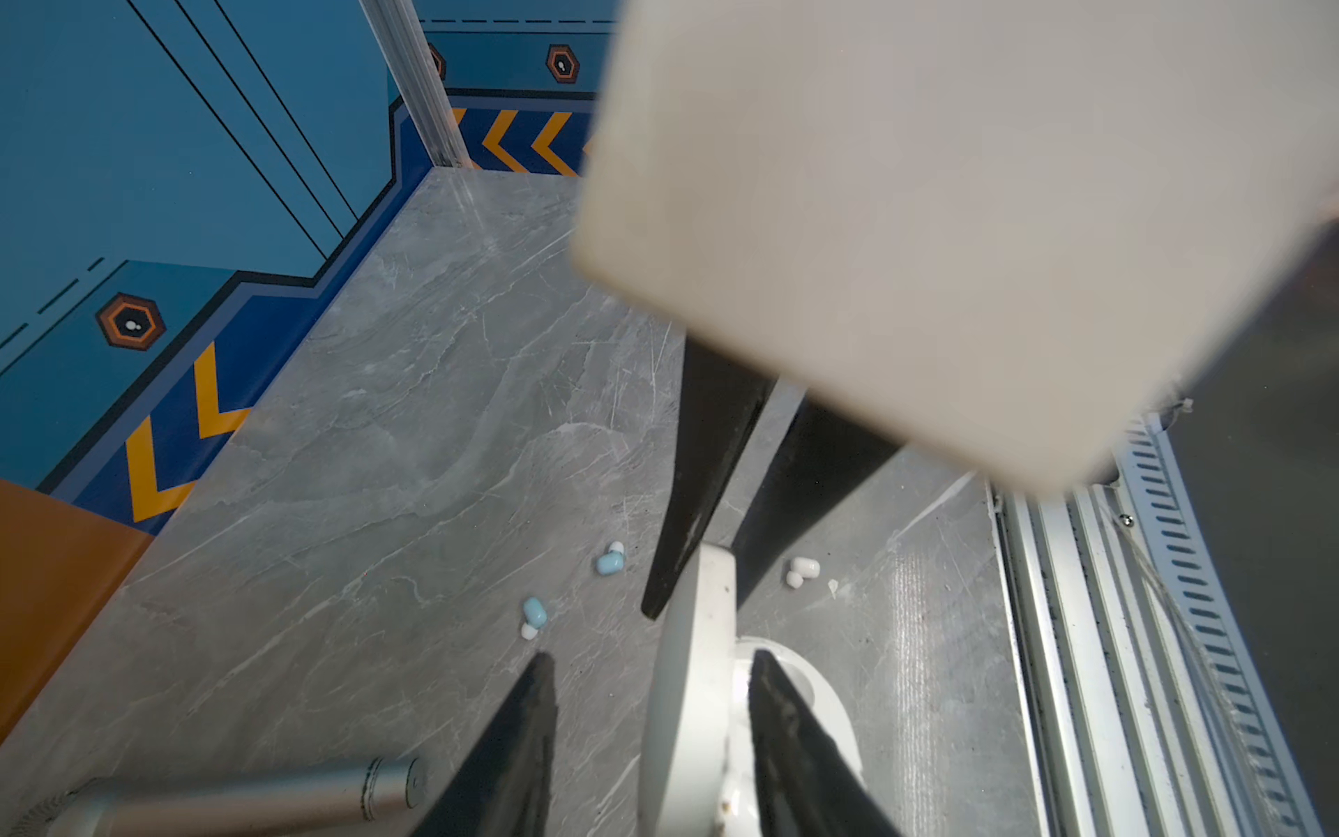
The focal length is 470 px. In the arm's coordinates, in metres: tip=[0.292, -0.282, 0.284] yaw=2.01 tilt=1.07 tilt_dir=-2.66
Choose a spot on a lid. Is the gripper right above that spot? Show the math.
Lid: at (704, 672)
Going straight down, the gripper lands at: (684, 733)
Error right in the image: about 0.011 m
Error up in the image: about 0.000 m
Image right, in the arm's axes = (cos(yaw), sin(yaw)) = (cos(2.01), sin(2.01)) = (-0.425, 0.905)
Image up, in the arm's axes = (-sin(yaw), cos(yaw)) = (-0.905, -0.425)
Move = error right * image right + error up * image up = 0.011 * (-0.425, 0.905) + 0.000 * (-0.905, -0.425) = (-0.005, 0.010) m
Goal = tip + move = (0.292, -0.282) + (-0.005, 0.010) = (0.287, -0.272) m
Length of the move = sqrt((-0.005)^2 + 0.010^2) = 0.011 m
Lined up (within 0.02 m)? 0.011 < 0.02, so yes
